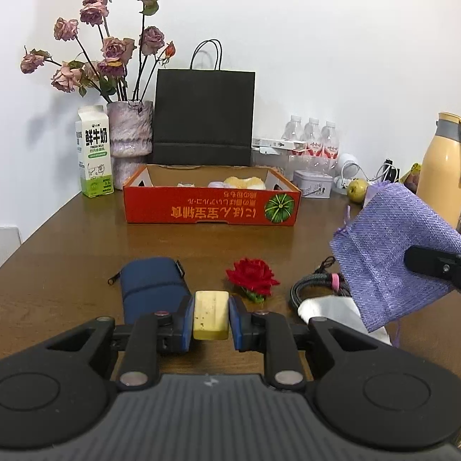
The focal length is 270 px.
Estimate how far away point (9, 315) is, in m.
0.234
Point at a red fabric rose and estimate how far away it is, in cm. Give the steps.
Location: (252, 278)
Edges: (234, 262), (271, 291)
Apparent size = √((271 − 234)² + (291 − 262)²) = 47 px
Physical size ≈ 5.5 cm
Distance = focal length × physical size / apparent size = 270 × 5.5 / 47 = 31.6 cm
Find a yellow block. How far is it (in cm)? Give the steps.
Location: (211, 315)
Edges: (211, 290), (211, 340)
Apparent size = 340 − 290 = 50 px
Physical size ≈ 2.6 cm
Distance = focal length × physical size / apparent size = 270 × 2.6 / 50 = 14.0 cm
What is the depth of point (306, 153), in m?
0.739
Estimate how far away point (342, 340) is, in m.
0.083
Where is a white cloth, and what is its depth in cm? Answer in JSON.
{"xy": [330, 308], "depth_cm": 27.6}
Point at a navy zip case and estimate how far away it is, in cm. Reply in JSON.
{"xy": [151, 285], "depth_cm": 26.8}
